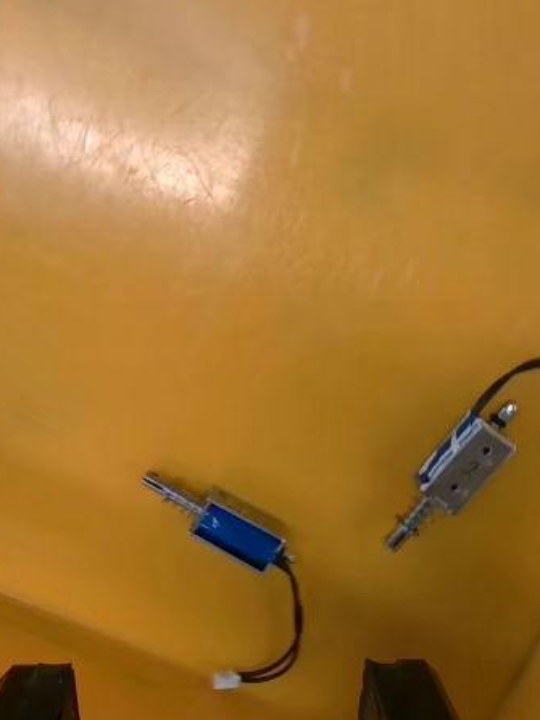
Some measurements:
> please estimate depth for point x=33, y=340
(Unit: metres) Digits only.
0.213
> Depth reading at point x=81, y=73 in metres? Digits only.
0.199
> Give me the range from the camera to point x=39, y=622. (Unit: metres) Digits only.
0.223
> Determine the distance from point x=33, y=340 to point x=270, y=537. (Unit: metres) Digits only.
0.105
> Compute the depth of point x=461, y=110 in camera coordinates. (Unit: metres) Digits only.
0.201
